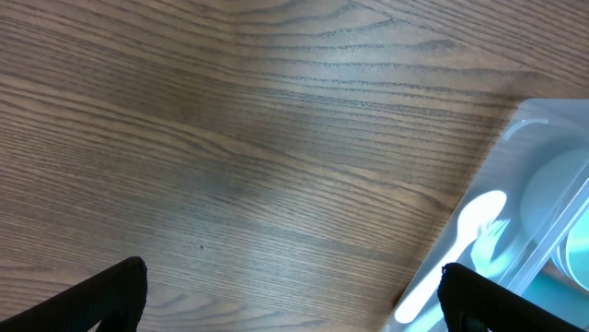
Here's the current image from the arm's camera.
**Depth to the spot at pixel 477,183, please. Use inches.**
About 10.6 inches.

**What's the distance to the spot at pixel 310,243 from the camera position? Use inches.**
About 10.9 inches.

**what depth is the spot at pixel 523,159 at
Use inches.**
About 10.4 inches.

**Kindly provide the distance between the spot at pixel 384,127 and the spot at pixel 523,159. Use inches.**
About 5.3 inches.

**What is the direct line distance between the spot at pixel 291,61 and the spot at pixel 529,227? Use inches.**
About 10.6 inches.

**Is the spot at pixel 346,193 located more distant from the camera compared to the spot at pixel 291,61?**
Yes.

